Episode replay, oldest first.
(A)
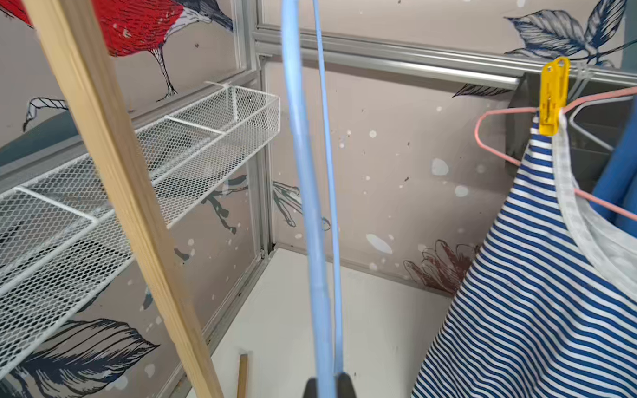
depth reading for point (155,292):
0.189 meters
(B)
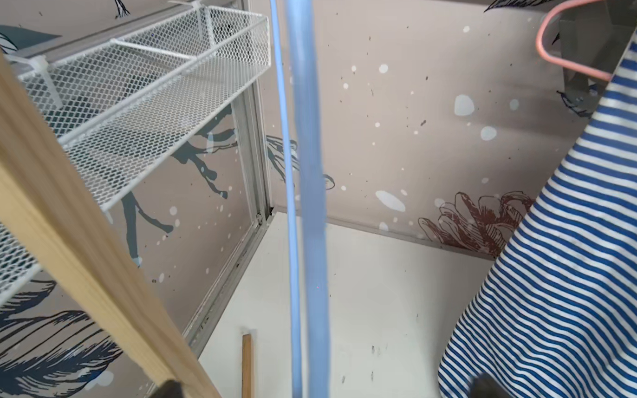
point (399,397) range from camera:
0.399 meters
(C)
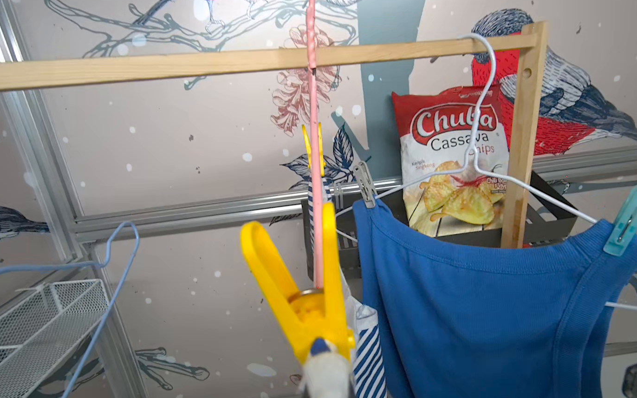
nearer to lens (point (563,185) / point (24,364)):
point (24,364)
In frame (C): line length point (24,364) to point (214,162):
0.359 meters
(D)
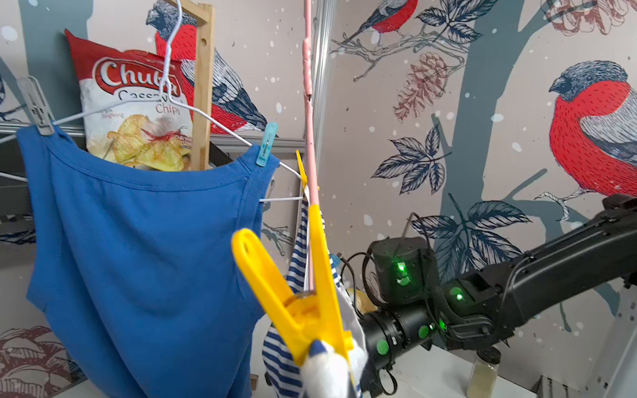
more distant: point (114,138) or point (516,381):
point (516,381)
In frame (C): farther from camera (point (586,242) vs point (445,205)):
point (445,205)
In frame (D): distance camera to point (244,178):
0.416 meters
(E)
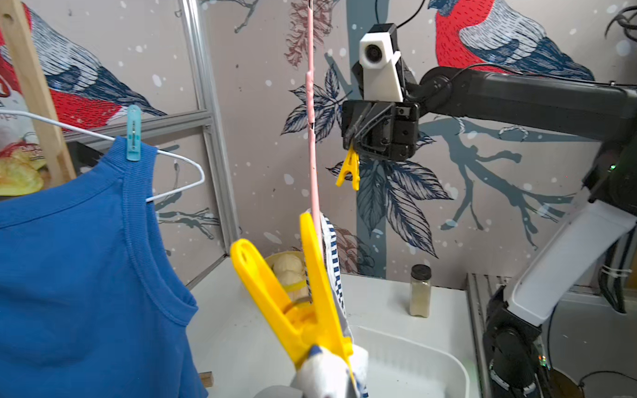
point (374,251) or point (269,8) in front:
point (269,8)
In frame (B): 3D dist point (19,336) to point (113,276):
0.250 meters
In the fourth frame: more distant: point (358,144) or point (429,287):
point (358,144)
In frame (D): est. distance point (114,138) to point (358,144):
0.622 meters
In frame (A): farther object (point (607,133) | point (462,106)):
point (462,106)
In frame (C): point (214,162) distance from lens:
0.566 meters
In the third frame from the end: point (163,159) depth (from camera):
0.556 meters
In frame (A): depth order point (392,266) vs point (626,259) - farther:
point (392,266)
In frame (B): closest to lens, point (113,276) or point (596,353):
point (113,276)
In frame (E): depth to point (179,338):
0.388 meters
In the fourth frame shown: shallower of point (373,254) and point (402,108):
point (373,254)
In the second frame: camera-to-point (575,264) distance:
0.260 meters
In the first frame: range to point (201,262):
0.556 meters
